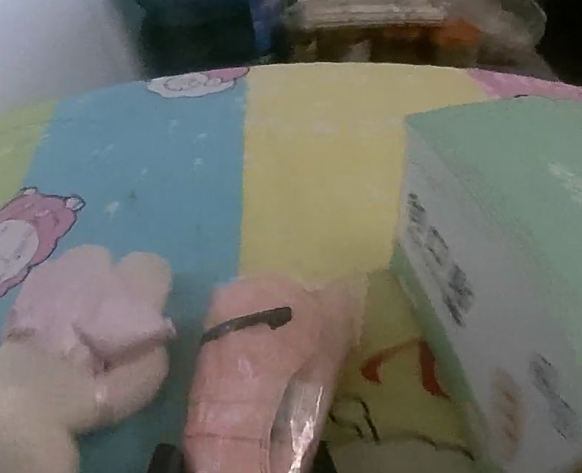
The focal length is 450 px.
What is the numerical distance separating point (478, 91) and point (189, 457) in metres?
0.233

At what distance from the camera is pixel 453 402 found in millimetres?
125

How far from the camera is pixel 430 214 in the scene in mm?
112

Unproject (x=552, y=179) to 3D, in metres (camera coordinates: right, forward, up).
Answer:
(0.060, 0.093, 0.016)

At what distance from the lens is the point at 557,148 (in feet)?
0.328

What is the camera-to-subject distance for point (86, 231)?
0.189 m

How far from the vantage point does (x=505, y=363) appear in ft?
0.290

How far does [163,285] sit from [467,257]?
3.65 inches

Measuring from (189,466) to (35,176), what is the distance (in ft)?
0.635

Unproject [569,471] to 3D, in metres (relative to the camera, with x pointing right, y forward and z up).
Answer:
(0.055, 0.067, -0.041)

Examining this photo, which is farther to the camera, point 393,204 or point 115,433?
point 393,204

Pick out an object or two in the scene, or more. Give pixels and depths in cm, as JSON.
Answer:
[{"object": "mint-green cardboard box", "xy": [533, 307], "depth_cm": 7.5}, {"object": "pink pack", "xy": [261, 417], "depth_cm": 10.4}]

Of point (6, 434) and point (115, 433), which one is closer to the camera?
point (6, 434)

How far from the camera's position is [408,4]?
731mm

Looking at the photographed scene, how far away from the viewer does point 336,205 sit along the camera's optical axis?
0.596 feet

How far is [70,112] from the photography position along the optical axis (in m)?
0.262

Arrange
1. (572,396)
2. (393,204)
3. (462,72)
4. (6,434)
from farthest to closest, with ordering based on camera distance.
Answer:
1. (462,72)
2. (393,204)
3. (6,434)
4. (572,396)

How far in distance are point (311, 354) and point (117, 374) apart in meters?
0.056
